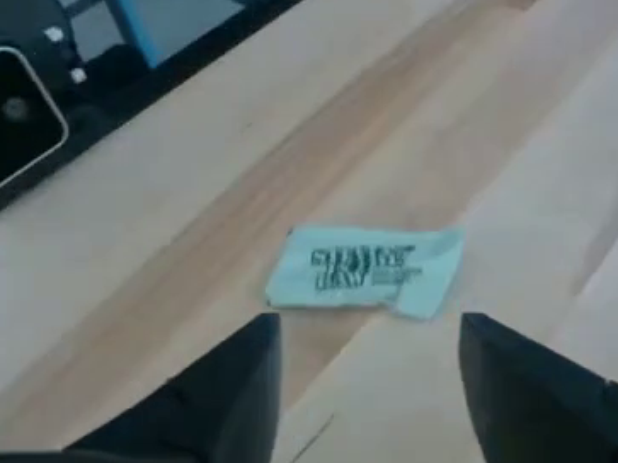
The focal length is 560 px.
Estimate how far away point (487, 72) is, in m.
0.238
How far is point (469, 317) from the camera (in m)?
0.106
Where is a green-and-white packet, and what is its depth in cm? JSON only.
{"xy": [346, 268], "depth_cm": 17.5}
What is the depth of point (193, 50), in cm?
26.2
